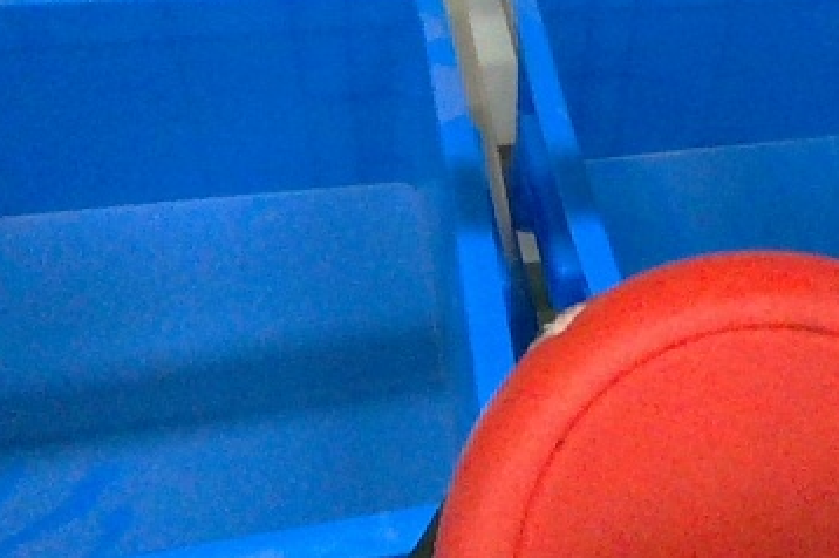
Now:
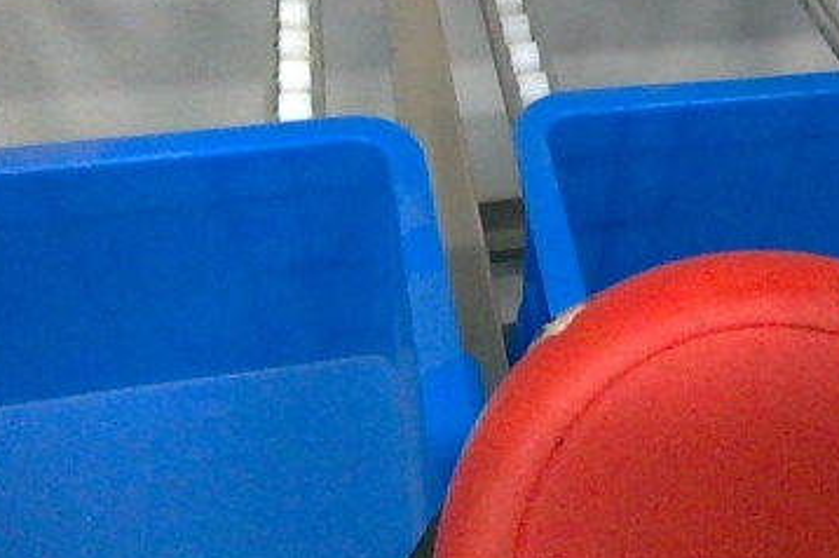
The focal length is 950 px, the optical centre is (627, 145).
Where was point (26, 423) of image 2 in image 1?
[131, 220]
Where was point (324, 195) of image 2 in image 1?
[366, 32]
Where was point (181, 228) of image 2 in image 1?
[259, 54]
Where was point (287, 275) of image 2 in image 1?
[335, 102]
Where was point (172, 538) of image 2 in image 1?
[245, 299]
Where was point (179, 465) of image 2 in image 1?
[248, 252]
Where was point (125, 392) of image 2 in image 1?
[205, 202]
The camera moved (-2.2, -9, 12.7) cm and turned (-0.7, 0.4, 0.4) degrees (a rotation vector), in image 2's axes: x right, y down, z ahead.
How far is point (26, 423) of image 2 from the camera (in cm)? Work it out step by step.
Match in image 1: (131, 220)
Lens distortion: small
Corrected for the turn = (131, 220) rotated by (0.7, -0.4, -0.4) degrees = (123, 212)
Parallax in y = 212 - 423 = -211 px
Pixels from centre = 212 - 145 = 67 px
Depth = (focal length * move down - pixels from centre * move ahead) / parallax = (950 * (-9) - 67 * 12.7) / (-211) = (-8550 - 850.9) / (-211) = -9400.9 / (-211) = 44.6 cm
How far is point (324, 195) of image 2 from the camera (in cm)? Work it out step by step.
Match in image 1: (366, 32)
Lens distortion: small
Corrected for the turn = (366, 32) rotated by (0.7, -0.4, -0.4) degrees = (358, 22)
Parallax in y = 22 - 195 = -173 px
Pixels from centre = 22 - 145 = -123 px
Depth = (focal length * move down - pixels from centre * move ahead) / parallax = (950 * (-9) - (-123) * 12.7) / (-173) = (-8550 - (-1562.1)) / (-173) = -6987.9 / (-173) = 40.4 cm
